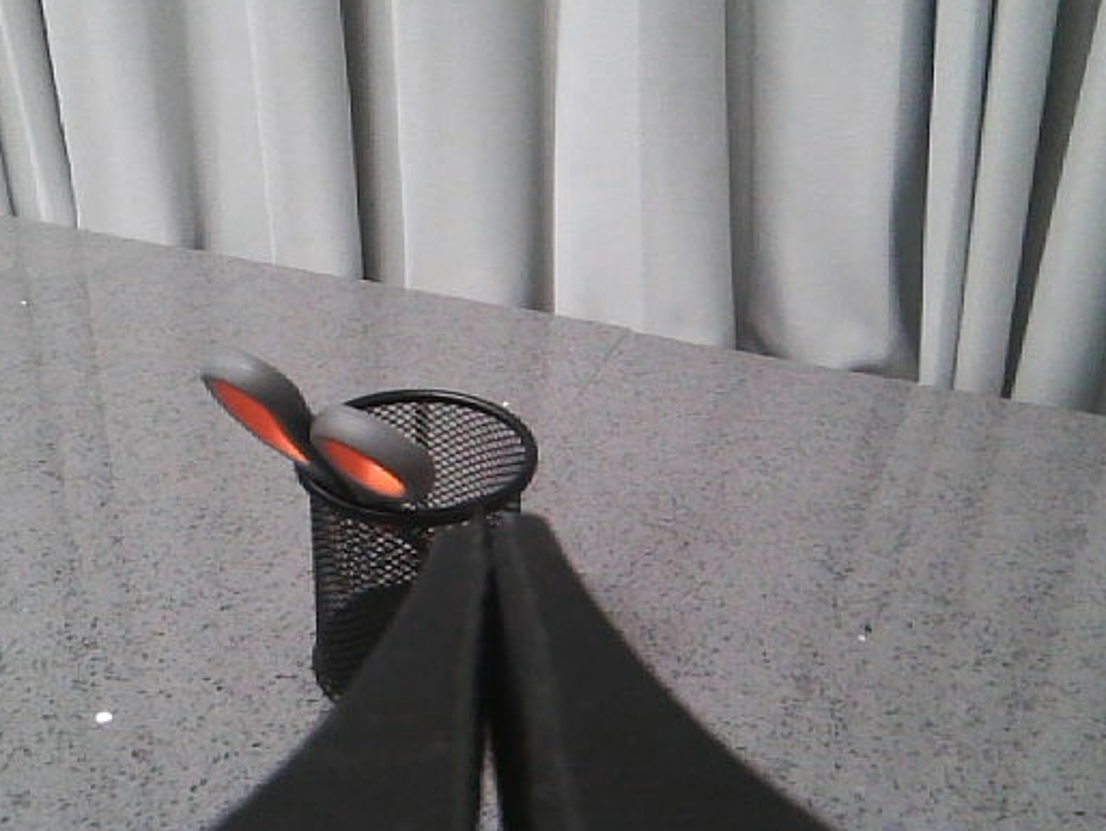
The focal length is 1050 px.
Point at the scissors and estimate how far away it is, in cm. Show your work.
Location: (353, 453)
Opposite edges: (201, 378), (428, 490)
Size in pixels = √((428 - 201)² + (490 - 378)²) = 253 px
Real size ≈ 8.2 cm
Depth = focal length · real size / size in pixels = 1050 · 8.2 / 253 = 34.0 cm
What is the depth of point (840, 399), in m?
0.63
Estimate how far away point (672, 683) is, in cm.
41.5
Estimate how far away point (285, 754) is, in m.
0.38
